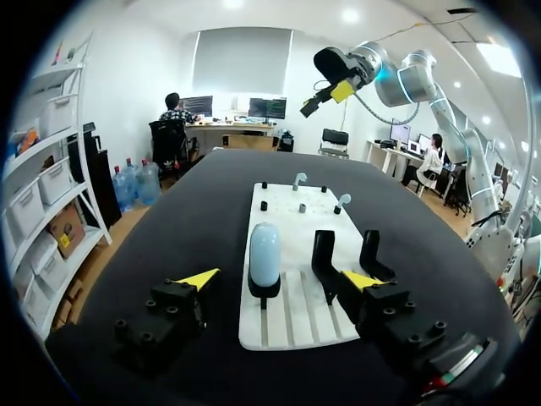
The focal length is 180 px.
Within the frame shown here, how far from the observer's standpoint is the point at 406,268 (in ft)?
0.621

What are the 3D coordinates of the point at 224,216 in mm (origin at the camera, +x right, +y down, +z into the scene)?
(-84, 15, 266)

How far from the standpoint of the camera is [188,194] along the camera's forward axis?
0.311 m

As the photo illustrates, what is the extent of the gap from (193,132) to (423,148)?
13.866 ft

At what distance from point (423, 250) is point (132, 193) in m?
2.208

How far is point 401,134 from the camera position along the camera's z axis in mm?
2210

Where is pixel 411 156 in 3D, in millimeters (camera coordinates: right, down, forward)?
(2002, -766, 2078)

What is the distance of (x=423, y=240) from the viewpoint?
0.247 meters

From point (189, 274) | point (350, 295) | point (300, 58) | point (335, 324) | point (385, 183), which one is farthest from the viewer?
point (300, 58)

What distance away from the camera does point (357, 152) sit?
8.987 ft

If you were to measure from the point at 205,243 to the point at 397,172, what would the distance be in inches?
136.73

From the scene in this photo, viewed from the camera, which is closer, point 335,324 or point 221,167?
point 335,324

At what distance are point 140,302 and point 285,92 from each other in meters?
2.895

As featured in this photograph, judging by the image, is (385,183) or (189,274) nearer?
(189,274)

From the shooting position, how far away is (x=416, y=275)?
17.7 centimetres

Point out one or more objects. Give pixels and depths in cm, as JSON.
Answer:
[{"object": "case", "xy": [264, 255], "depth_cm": 12.7}]

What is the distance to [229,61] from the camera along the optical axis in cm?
202.1

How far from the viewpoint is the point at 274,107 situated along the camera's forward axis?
7.555 ft
